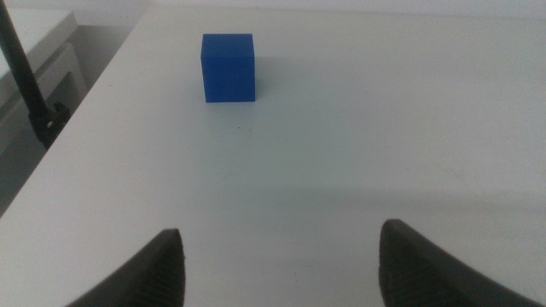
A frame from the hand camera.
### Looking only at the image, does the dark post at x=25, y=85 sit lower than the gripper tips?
No.

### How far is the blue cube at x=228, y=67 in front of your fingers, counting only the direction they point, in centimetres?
27.5 centimetres more.

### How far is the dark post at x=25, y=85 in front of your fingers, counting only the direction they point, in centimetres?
33.6 centimetres more.

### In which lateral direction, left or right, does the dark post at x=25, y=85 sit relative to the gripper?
Left for the dark post at x=25, y=85.

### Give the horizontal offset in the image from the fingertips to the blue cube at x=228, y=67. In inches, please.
Approximately 1.8 inches left.

